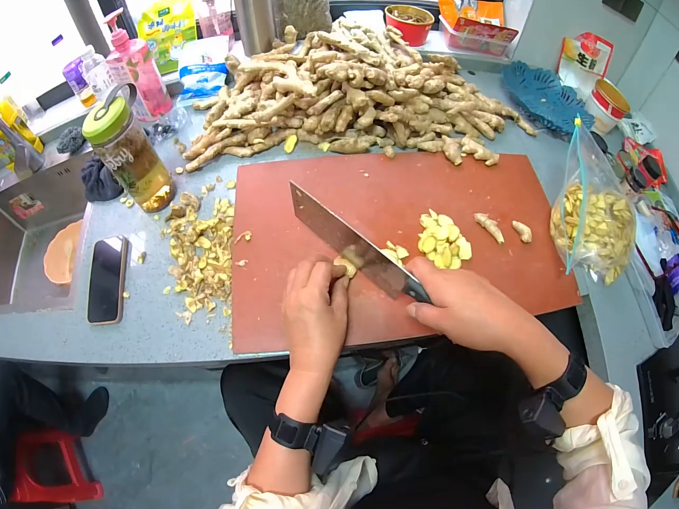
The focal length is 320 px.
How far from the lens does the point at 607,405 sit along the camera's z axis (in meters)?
0.225

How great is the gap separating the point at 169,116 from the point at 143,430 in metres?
1.180

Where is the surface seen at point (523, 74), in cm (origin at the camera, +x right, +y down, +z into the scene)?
(48.5, -47.3, 65.2)

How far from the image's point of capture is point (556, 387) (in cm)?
24.6

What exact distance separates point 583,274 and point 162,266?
2.276 feet

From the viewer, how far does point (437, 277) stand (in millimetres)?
303

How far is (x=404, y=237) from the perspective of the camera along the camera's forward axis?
1.469 ft

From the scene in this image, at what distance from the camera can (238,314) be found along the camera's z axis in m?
0.406

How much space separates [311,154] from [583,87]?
748 millimetres

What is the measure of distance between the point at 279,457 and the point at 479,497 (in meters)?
0.346

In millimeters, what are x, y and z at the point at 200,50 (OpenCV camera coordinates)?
(-310, -463, 575)

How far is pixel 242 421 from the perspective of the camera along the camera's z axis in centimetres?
56.7

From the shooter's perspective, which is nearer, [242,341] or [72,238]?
[242,341]

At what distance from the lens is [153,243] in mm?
455

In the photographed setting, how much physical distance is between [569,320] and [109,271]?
0.780 metres

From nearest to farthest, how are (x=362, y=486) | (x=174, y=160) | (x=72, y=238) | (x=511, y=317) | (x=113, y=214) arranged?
(x=511, y=317)
(x=362, y=486)
(x=113, y=214)
(x=174, y=160)
(x=72, y=238)

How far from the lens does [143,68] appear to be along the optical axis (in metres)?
0.480

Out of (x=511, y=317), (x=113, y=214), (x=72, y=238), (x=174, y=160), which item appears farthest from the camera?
(x=72, y=238)

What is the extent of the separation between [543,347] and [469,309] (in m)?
0.085

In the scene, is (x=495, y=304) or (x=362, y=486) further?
(x=362, y=486)

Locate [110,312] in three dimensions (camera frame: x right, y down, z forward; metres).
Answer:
(-0.351, 0.087, 0.399)

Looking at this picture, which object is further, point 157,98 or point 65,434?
point 65,434

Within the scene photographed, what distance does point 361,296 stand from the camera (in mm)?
419
